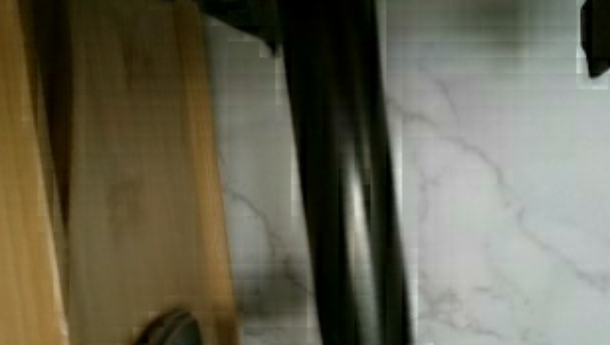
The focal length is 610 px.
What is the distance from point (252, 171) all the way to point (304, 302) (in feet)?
0.172

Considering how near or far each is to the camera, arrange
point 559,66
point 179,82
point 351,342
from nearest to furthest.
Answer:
point 351,342 → point 179,82 → point 559,66

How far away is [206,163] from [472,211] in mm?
96

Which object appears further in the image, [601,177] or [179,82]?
[601,177]

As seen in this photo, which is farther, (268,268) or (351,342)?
(268,268)

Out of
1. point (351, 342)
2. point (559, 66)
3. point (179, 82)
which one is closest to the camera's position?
point (351, 342)

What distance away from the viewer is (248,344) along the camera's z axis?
0.754ft

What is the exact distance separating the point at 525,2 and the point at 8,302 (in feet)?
0.621

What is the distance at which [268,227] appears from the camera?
0.744 feet

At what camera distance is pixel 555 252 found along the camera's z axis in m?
0.219

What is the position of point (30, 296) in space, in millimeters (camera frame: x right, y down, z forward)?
(-41, 19, 92)

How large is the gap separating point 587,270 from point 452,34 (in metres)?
0.097

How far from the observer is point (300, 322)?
0.228 m

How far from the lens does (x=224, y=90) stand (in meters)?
0.225

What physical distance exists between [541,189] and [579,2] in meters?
0.066

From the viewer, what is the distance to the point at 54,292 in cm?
9.2

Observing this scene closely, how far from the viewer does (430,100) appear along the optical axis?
219 mm

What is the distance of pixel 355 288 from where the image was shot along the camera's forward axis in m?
0.128

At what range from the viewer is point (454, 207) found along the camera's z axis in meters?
0.221

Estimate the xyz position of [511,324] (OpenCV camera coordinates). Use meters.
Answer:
(0.075, 0.055, 0.222)

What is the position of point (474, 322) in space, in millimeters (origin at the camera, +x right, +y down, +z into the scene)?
(62, 55, 223)

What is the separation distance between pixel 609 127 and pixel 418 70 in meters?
0.069
